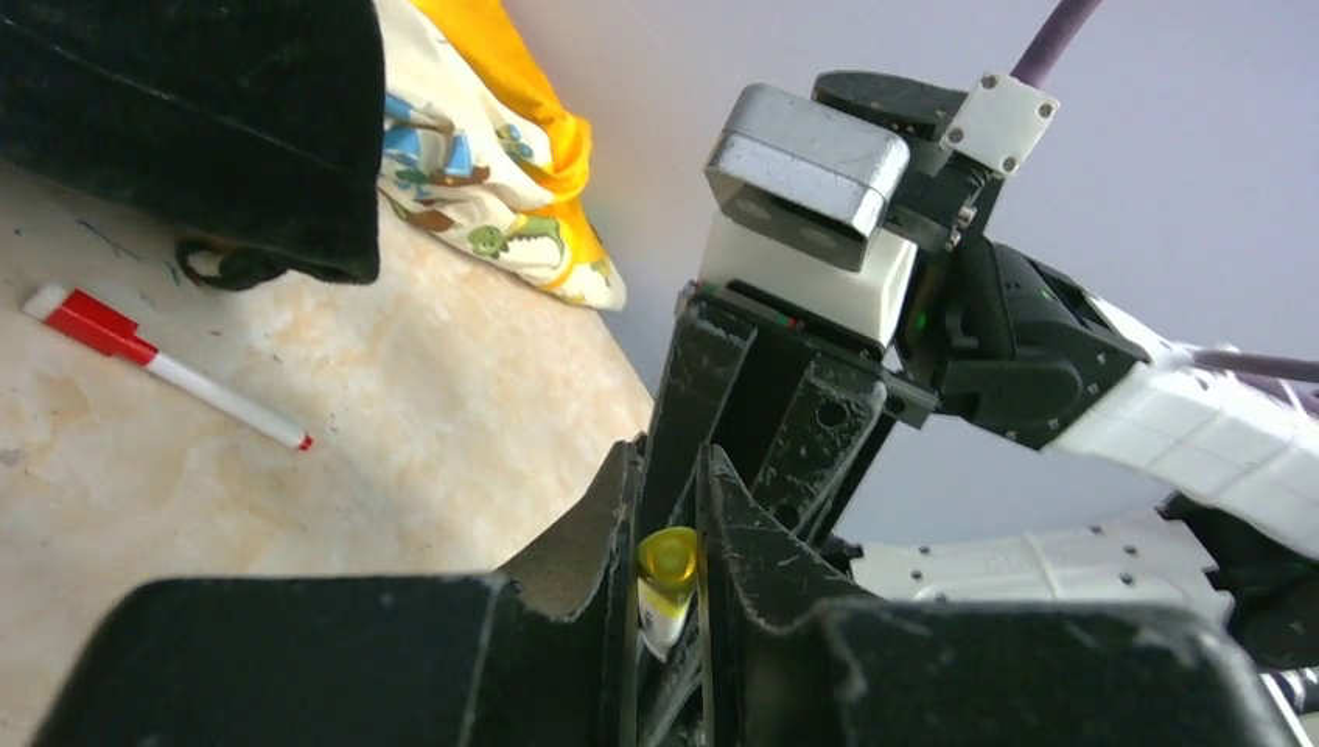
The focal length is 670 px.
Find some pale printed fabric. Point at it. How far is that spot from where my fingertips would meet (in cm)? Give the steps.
Where the fingertips would meet: at (670, 461), depth ~ 14.9 cm
Pale printed fabric: at (459, 190), depth ~ 43.7 cm
Ahead = object depth - fingertip depth = 43.7 - 14.9 = 28.8 cm
Right of the fingertips ~ -13.8 cm
Down from the fingertips ~ -13.9 cm
Distance = sqrt(ahead**2 + right**2 + down**2) = sqrt(28.8**2 + (-13.8)**2 + (-13.9)**2) = 34.8 cm
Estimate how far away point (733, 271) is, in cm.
20.5
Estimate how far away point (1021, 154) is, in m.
0.169
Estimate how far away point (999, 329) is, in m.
0.249
